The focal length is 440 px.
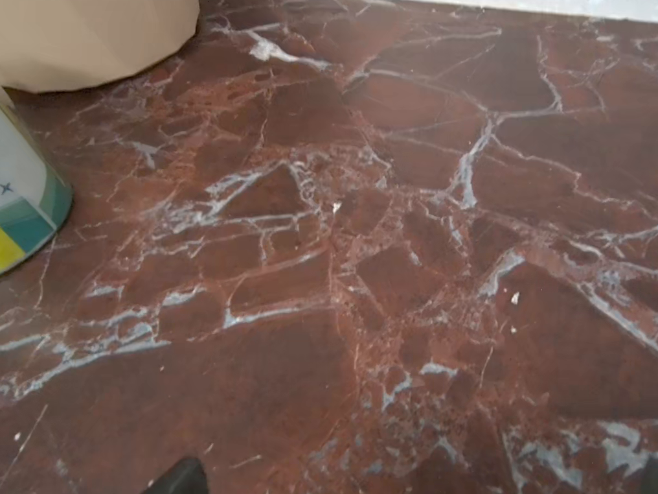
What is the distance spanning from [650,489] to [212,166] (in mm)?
247

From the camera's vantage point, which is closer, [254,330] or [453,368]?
[453,368]

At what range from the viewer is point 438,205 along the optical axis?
229 mm

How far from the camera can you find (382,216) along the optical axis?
23.0 cm

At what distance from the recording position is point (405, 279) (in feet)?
0.671

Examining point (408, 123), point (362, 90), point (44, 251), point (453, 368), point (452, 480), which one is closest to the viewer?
point (452, 480)

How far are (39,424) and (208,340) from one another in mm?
62

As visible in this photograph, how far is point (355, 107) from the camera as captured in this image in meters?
0.289

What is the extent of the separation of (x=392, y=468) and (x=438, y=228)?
0.354 ft

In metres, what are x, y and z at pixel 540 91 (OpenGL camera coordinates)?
(0.148, 0.102, -0.278)

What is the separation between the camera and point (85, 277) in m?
0.233

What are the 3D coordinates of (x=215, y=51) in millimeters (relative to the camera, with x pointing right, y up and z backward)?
(-81, 138, -348)

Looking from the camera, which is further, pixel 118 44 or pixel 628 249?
pixel 118 44

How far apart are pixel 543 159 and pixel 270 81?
0.632 feet

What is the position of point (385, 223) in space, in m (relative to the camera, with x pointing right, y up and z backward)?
(0.030, 0.011, -0.226)

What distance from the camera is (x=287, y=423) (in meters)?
0.176

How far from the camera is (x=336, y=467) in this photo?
0.164 metres

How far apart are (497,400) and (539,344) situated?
0.101 ft

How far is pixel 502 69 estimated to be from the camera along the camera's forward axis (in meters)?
0.299

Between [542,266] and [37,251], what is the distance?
0.246 meters

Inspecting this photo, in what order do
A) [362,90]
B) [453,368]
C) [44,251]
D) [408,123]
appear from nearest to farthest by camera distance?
[453,368]
[44,251]
[408,123]
[362,90]

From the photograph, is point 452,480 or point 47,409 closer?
point 452,480

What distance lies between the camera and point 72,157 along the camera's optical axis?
0.945 feet
